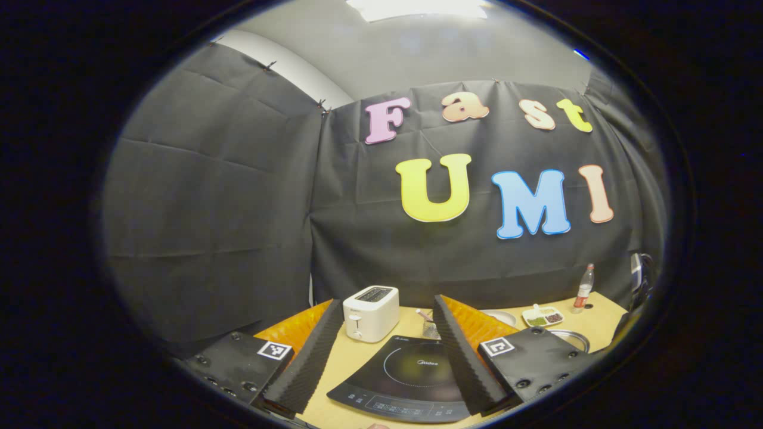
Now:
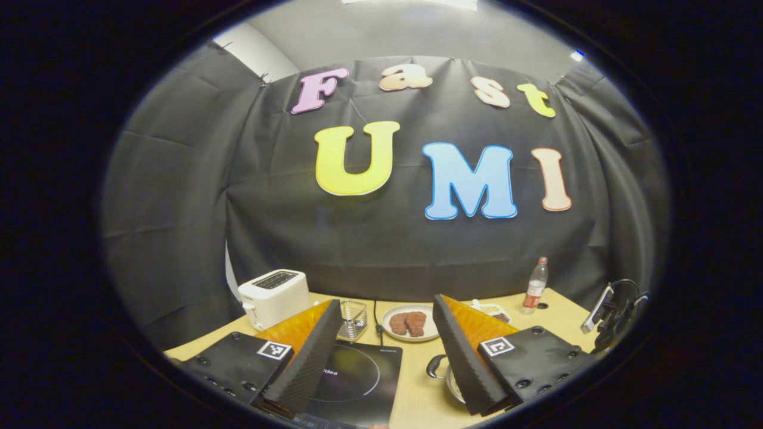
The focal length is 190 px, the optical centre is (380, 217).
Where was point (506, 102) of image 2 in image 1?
[552, 124]
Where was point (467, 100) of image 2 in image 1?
[520, 127]
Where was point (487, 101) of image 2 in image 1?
[537, 125]
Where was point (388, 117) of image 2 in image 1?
[458, 148]
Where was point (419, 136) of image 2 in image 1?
[486, 165]
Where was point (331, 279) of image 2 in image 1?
[415, 293]
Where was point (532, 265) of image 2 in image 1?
[582, 271]
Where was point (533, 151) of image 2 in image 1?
[579, 170]
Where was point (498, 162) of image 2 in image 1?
[553, 185]
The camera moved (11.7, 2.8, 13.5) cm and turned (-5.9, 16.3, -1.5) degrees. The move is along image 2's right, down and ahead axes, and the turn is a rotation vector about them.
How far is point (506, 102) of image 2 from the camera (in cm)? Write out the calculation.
In image 1: (552, 124)
Lens distortion: too large to triangulate
Estimated depth ≈ 64.1 cm
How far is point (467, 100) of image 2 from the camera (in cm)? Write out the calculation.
In image 1: (520, 127)
Lens distortion: too large to triangulate
Estimated depth ≈ 66.6 cm
